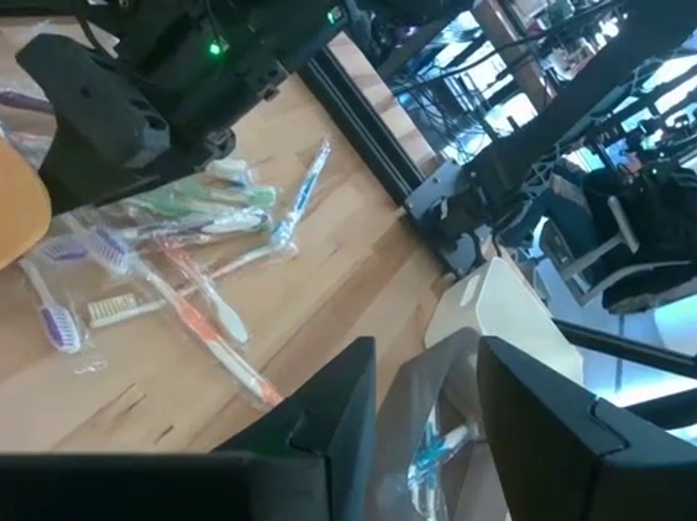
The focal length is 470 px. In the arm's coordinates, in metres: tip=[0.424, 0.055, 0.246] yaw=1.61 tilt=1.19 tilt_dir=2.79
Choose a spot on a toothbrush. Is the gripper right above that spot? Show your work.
Toothbrush: pixel (59, 321)
Where the gripper would land: (91, 520)
Offset right in the image ≈ -0.057 m
Offset up in the image ≈ 0.099 m
Image right, in the arm's axes = (cos(yaw), sin(yaw)) = (cos(1.61), sin(1.61)) = (-0.039, 0.999)
Image up, in the arm's axes = (-sin(yaw), cos(yaw)) = (-0.999, -0.039)
Move = offset right × image right + offset up × image up = -0.057 × (-0.039, 0.999) + 0.099 × (-0.999, -0.039) = (-0.097, -0.061) m
Target = tip + move = (0.424, 0.055) + (-0.097, -0.061) = (0.327, -0.006) m
Length of the move = √((-0.097)² + (-0.061)²) = 0.115 m
Lined up (within 0.02 m)? 0.115 ≥ 0.02, so no
